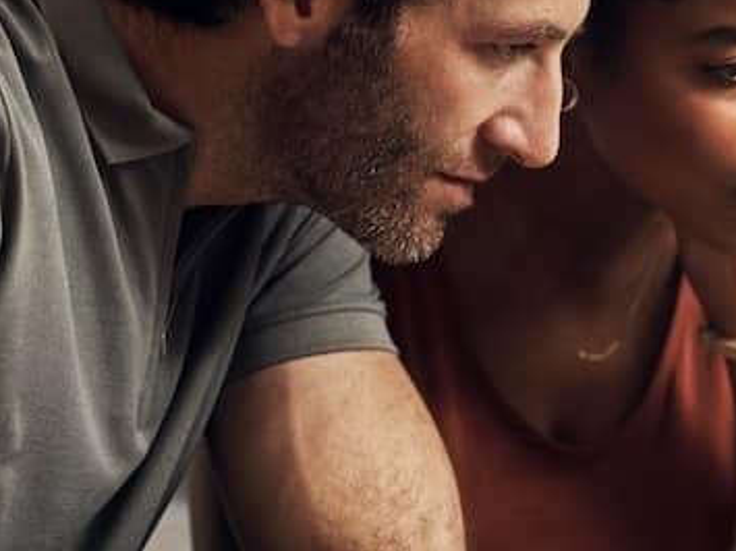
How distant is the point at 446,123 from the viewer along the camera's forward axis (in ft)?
4.71

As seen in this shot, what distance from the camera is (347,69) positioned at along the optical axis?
1.44 m

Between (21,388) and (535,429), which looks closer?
(21,388)

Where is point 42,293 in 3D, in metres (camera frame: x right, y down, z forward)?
(-0.17, 0.01, 1.34)

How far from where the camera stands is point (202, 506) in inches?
71.2

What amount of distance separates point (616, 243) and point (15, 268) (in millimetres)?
723

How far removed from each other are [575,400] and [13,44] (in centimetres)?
69

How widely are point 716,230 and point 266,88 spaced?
416 millimetres

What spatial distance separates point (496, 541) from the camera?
6.05 feet

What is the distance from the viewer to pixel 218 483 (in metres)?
1.62

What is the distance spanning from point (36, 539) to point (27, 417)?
3.5 inches

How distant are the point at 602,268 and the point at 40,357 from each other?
682 millimetres

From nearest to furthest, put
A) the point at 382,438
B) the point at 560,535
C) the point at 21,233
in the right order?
the point at 21,233 → the point at 382,438 → the point at 560,535

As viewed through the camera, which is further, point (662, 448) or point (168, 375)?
point (662, 448)

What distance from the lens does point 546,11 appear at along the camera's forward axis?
143 cm

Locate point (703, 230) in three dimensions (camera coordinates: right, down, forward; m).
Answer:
(0.23, -0.03, 1.75)

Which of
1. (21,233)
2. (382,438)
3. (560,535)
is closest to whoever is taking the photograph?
(21,233)

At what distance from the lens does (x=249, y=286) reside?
1.54 m

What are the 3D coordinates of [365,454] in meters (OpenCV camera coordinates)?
(0.00, 0.11, 1.56)

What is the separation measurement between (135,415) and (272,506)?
0.46ft

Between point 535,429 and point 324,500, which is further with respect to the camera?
point 535,429

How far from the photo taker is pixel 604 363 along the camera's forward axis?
193 cm

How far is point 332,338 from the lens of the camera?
1584 millimetres
